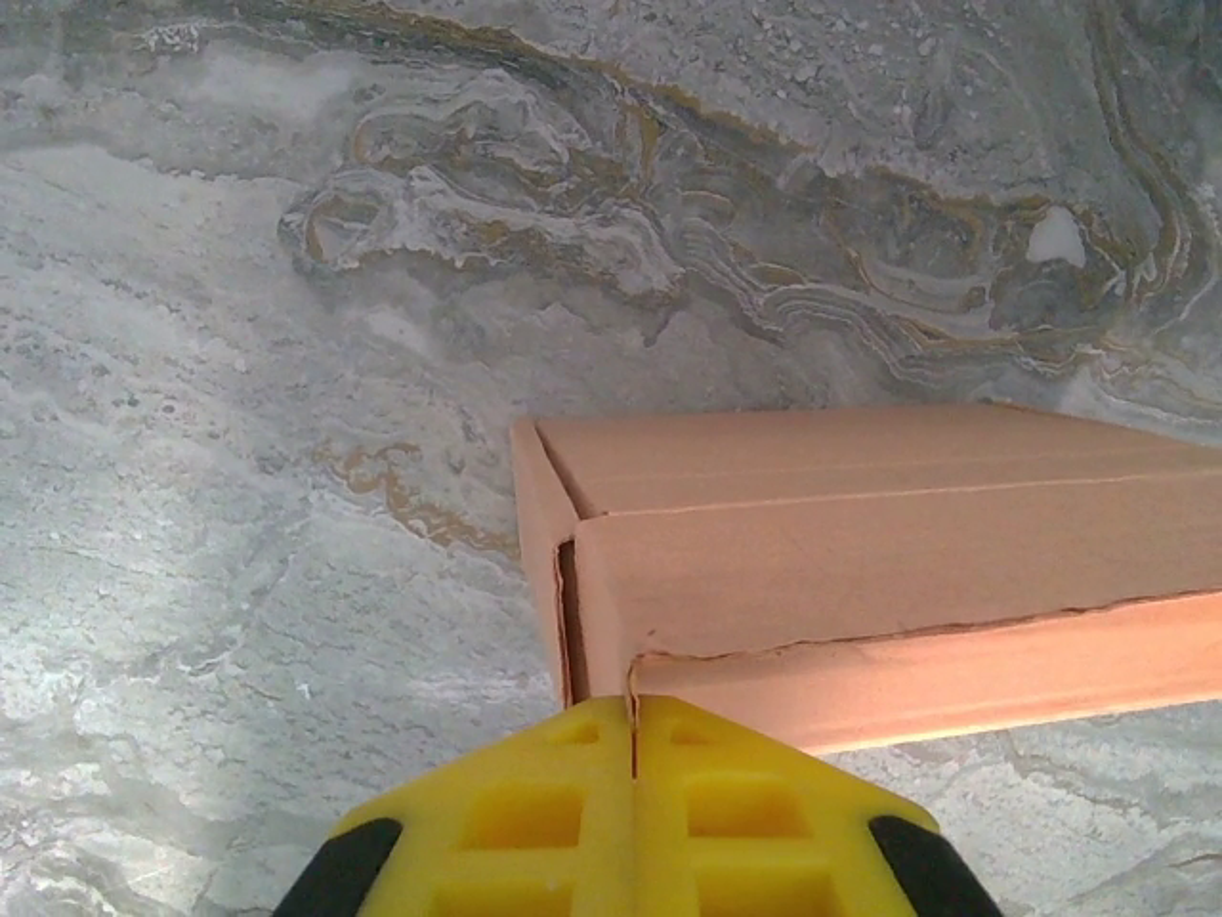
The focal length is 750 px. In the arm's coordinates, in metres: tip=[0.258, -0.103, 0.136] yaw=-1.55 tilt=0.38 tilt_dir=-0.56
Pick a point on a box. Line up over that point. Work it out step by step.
Box: pixel (787, 631)
Where the gripper would land: (545, 546)
Offset right in the picture ~ 0.019 m
Offset up in the picture ~ 0.014 m, ignoring height (the point only appears below the landing spot because of the viewpoint)
Picture right, in the arm's axes = (cos(yaw), sin(yaw)) = (cos(-1.55), sin(-1.55)) = (0.021, -1.000)
Picture up, in the arm's axes = (-sin(yaw), cos(yaw)) = (1.000, 0.021)
Move = offset right * picture right + offset up * picture up = 0.019 * (0.021, -1.000) + 0.014 * (1.000, 0.021) = (0.014, -0.019) m
New position = tip + move = (0.258, -0.103) + (0.014, -0.019) = (0.272, -0.122) m
Length of the move = sqrt(0.014**2 + (-0.019)**2) = 0.024 m
Lined up before the move (within 0.02 m)? 0.024 >= 0.02, so no
